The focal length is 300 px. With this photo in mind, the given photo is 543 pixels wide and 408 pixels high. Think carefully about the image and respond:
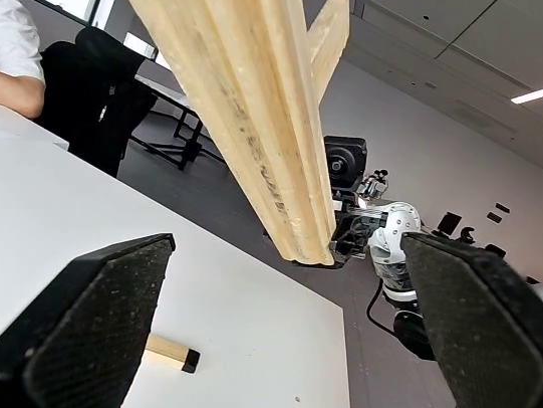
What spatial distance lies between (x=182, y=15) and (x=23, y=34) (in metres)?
1.039

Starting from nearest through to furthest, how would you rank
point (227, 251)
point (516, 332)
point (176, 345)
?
point (516, 332), point (176, 345), point (227, 251)

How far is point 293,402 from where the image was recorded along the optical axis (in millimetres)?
368

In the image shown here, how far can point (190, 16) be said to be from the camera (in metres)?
0.083

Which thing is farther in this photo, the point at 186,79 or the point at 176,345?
the point at 176,345

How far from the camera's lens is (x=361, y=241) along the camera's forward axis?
12.05 inches

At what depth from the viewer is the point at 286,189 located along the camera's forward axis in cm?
14.7

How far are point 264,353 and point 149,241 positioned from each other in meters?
0.392

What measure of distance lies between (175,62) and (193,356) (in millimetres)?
336

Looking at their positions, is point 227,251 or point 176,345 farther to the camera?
point 227,251

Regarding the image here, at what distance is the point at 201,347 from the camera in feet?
1.238

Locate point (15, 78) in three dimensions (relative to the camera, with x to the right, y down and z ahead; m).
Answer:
(-0.614, -0.299, 0.758)

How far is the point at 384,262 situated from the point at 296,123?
0.277 metres

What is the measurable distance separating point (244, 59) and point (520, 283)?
8.9cm

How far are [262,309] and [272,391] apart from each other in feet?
0.519

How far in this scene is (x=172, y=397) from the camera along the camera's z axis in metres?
0.302

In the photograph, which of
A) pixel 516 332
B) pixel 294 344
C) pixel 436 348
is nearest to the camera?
pixel 516 332

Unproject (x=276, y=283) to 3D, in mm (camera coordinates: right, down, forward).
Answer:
(11, 166, 621)

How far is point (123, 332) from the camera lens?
6.9cm

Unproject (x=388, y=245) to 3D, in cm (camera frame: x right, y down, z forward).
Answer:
(12.7, 4.5, 32.4)

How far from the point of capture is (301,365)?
1.434 ft

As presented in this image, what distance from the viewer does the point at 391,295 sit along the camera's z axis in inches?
14.85

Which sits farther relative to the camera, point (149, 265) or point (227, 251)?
point (227, 251)
